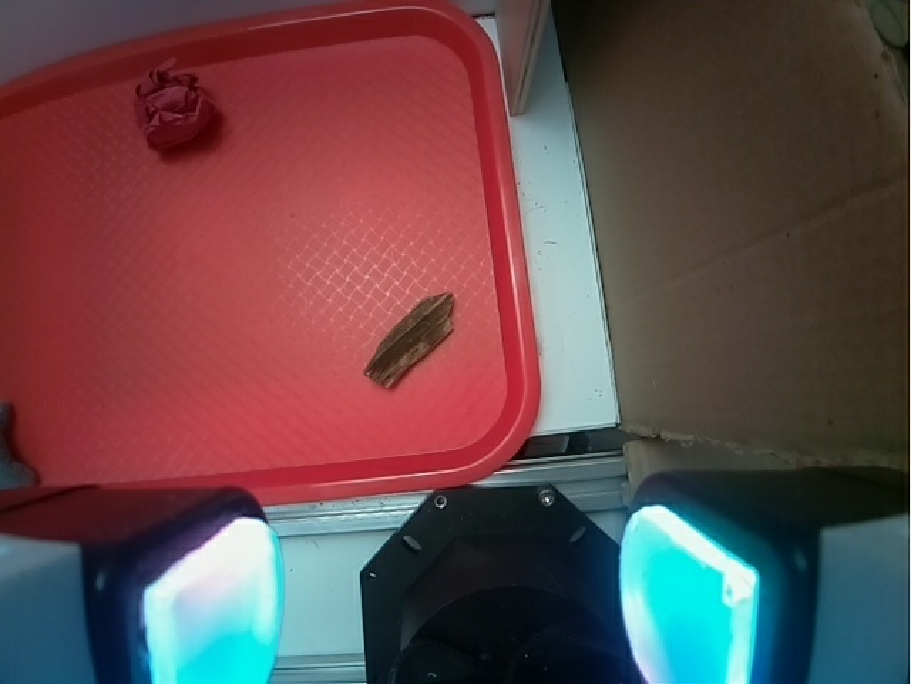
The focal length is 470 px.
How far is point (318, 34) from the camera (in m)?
0.301
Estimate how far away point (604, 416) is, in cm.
28.9
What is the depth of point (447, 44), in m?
0.303
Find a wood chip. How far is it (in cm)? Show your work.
Pixel: (409, 338)
Endpoints: (369, 378), (454, 300)
Size in pixels = √((454 − 369)² + (378 − 300)²) = 115 px
Actual size ≈ 7.2 cm
Distance = focal length × actual size ÷ size in pixels = 470 × 7.2 ÷ 115 = 29.4 cm
